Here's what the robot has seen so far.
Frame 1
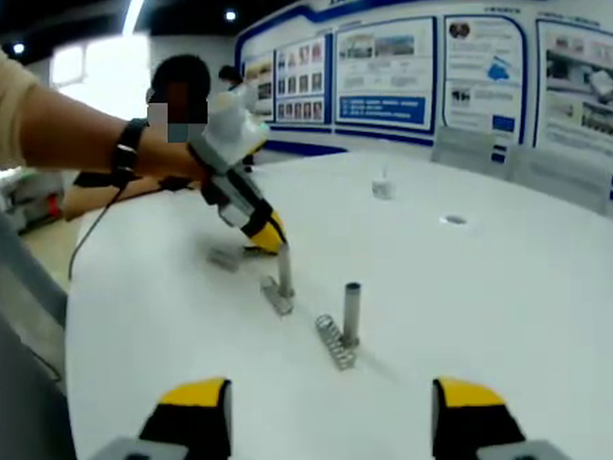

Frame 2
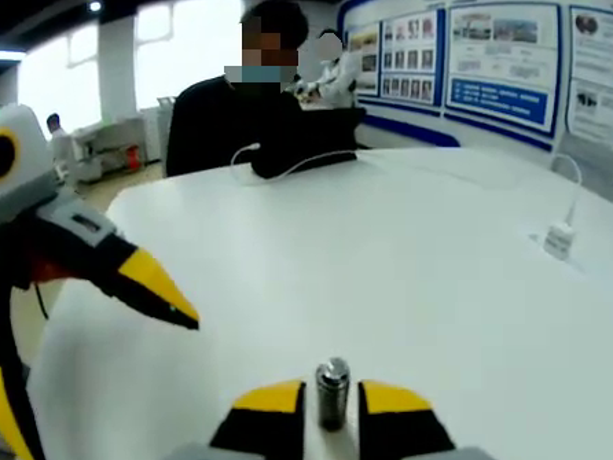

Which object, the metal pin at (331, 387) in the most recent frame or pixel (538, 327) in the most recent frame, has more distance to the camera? pixel (538, 327) in the most recent frame
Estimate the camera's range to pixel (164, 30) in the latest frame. about 318.5 centimeters
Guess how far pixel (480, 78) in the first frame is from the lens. about 164.5 centimeters
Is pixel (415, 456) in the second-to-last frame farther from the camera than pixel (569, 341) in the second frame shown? nope
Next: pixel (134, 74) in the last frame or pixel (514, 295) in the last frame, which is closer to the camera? pixel (514, 295) in the last frame
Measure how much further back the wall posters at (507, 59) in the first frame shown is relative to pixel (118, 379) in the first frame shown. about 123.7 centimeters
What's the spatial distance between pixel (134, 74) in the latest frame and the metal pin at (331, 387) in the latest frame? about 485.2 centimeters
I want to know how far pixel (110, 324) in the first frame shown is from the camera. about 23.8 centimeters
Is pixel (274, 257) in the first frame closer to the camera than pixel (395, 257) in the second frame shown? nope
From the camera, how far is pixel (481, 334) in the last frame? about 18.1 centimeters
